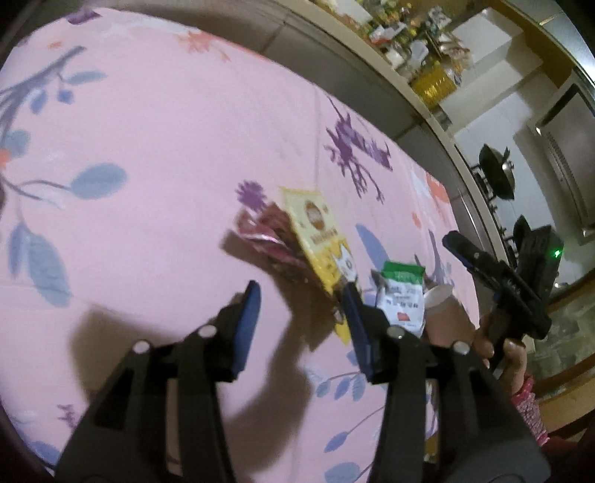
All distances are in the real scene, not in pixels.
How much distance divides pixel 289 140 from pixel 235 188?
0.098 m

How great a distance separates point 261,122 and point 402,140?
0.916 meters

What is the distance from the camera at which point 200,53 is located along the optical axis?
0.204 meters

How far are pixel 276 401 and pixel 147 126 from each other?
212 millimetres

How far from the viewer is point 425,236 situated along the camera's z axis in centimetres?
35.4

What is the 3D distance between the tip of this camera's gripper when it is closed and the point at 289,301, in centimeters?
2.5

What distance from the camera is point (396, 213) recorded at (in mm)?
311

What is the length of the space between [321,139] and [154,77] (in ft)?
0.679

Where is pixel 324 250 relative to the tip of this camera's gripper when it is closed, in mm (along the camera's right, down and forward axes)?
(15, -26, 11)

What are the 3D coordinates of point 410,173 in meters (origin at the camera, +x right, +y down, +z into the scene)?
(0.240, -0.136, 0.451)

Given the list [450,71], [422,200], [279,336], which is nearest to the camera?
[279,336]

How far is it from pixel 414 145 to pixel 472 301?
0.714m

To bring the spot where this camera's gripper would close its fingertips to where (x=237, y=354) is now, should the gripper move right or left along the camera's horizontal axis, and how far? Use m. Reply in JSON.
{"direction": "left", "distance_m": 0.023}

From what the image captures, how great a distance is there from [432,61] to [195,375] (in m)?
1.421

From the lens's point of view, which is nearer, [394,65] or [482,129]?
[394,65]

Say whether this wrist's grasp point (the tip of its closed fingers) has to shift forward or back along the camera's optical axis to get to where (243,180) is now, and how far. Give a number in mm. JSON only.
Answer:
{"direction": "forward", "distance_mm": 38}

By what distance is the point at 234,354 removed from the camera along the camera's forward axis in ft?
0.231

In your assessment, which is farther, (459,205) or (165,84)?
(459,205)

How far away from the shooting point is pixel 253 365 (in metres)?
0.119

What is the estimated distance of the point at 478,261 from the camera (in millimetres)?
180

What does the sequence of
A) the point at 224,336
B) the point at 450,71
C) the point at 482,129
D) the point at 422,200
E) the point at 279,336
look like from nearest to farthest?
the point at 224,336
the point at 279,336
the point at 422,200
the point at 450,71
the point at 482,129

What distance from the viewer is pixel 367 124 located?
425 mm

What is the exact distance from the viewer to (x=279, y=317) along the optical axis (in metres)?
0.143

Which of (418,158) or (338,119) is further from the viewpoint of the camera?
(418,158)

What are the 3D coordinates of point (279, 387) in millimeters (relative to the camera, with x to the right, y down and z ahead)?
(-14, 96, 122)

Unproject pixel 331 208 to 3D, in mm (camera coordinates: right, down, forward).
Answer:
(30, -27, 218)

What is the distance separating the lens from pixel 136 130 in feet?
0.404
